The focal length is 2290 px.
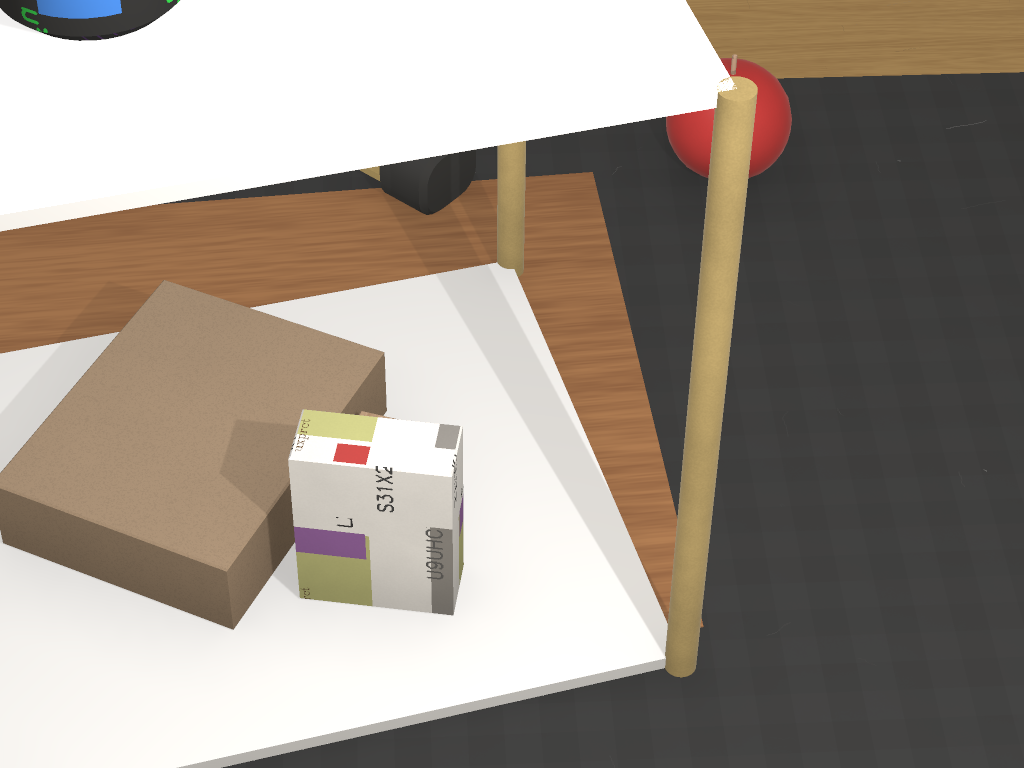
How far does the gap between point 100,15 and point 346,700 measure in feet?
0.988

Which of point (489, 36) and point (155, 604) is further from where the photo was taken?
point (155, 604)

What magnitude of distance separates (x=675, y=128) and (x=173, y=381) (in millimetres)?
288

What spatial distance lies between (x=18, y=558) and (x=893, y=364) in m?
0.393

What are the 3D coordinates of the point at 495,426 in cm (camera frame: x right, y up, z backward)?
(-0.7, -1.8, -99.1)

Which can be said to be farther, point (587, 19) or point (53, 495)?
point (53, 495)

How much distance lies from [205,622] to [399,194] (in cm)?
26.7

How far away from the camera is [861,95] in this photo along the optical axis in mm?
1171

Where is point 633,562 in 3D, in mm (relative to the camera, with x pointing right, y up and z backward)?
(50, -73, -937)

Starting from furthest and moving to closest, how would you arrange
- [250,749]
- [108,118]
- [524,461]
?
[524,461] → [250,749] → [108,118]

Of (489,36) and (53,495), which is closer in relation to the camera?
(489,36)

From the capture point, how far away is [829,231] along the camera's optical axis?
1095 mm

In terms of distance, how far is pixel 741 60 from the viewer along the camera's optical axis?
1.103 meters

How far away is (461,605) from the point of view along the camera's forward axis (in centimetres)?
91.9

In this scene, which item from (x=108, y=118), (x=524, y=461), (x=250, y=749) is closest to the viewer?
(x=108, y=118)

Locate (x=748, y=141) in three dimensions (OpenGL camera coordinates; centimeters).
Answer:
(7.4, 7.6, -71.7)

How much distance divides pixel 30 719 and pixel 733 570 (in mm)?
288

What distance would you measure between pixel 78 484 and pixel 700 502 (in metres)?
0.255

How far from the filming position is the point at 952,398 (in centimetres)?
101.6

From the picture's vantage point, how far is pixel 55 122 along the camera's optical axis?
27.25 inches

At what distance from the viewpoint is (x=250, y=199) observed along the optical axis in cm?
110.7

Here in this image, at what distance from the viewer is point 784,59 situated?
107.93 inches

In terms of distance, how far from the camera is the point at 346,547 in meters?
0.894
